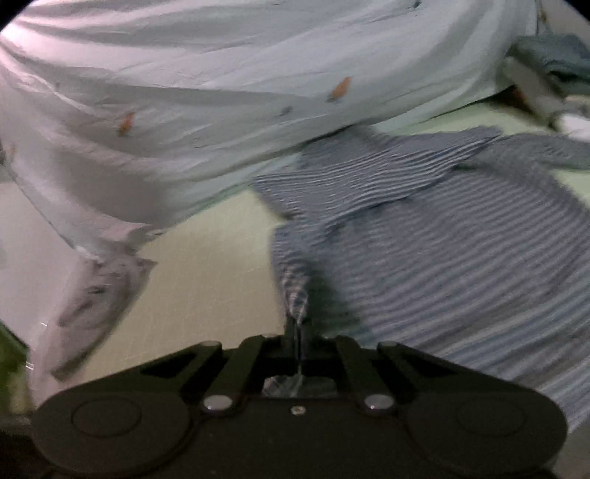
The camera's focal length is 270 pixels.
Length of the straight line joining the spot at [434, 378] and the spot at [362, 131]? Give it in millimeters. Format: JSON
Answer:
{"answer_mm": 540}
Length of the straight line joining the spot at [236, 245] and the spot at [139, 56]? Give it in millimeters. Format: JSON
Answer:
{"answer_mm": 449}
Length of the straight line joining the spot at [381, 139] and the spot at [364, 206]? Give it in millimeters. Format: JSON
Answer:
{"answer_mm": 202}
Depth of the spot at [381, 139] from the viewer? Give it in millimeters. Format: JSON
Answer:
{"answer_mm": 451}
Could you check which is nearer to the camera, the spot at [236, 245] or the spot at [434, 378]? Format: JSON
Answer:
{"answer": "spot at [434, 378]"}
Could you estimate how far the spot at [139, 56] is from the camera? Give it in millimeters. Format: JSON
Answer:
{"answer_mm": 365}
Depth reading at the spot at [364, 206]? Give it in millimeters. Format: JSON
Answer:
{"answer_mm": 331}
